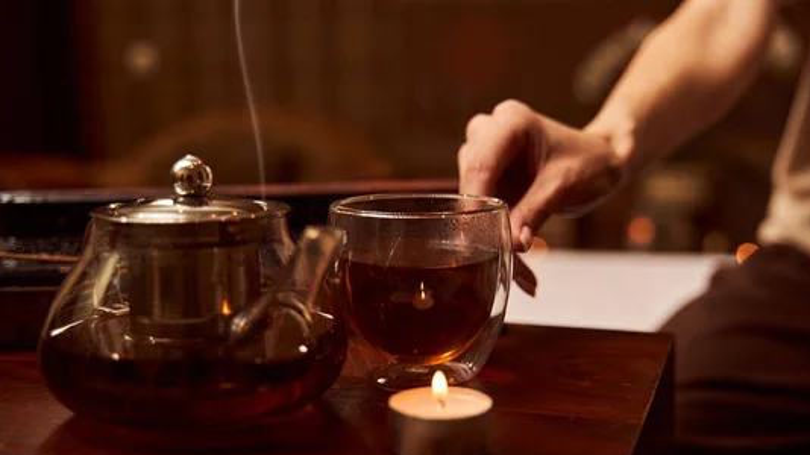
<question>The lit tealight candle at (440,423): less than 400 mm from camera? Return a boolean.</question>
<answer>False</answer>
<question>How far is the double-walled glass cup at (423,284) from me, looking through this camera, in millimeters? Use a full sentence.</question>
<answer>The double-walled glass cup at (423,284) has a depth from the camera of 699 mm.</answer>
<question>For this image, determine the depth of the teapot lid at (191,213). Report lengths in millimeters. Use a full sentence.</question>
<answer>The camera is separated from the teapot lid at (191,213) by 641 mm.</answer>
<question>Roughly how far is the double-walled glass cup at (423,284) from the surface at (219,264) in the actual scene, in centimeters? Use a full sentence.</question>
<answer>The Euclidean distance from the double-walled glass cup at (423,284) to the surface at (219,264) measures 10.0 cm.</answer>
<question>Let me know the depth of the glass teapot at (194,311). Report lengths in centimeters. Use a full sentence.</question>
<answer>The glass teapot at (194,311) has a depth from the camera of 64.3 cm.</answer>
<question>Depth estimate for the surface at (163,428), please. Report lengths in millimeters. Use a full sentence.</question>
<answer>The surface at (163,428) has a depth from the camera of 643 mm.</answer>
